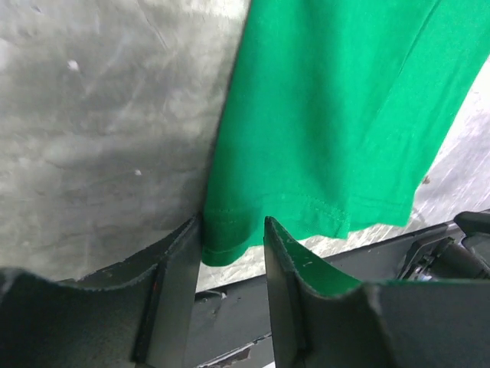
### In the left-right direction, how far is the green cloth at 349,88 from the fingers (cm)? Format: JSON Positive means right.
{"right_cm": 5.8}

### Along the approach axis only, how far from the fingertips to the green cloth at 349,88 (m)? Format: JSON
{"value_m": 0.051}

